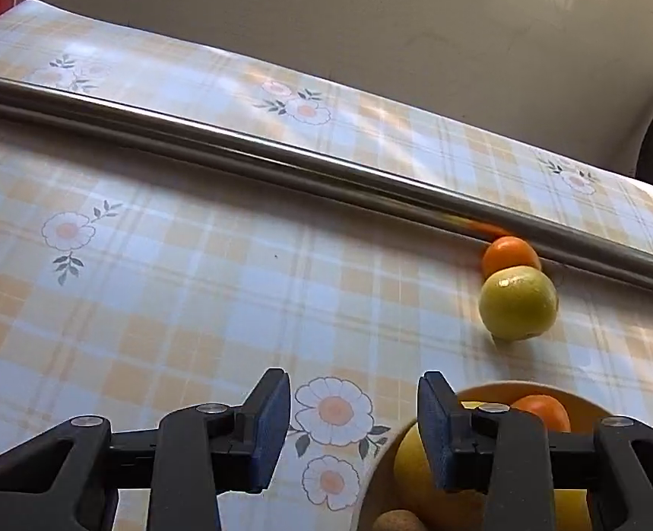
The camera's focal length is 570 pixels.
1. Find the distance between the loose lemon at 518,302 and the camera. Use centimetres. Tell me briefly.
31.2 centimetres.
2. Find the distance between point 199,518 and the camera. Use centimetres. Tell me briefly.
7.0 centimetres.
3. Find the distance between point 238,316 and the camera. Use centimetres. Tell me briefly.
29.8 centimetres.
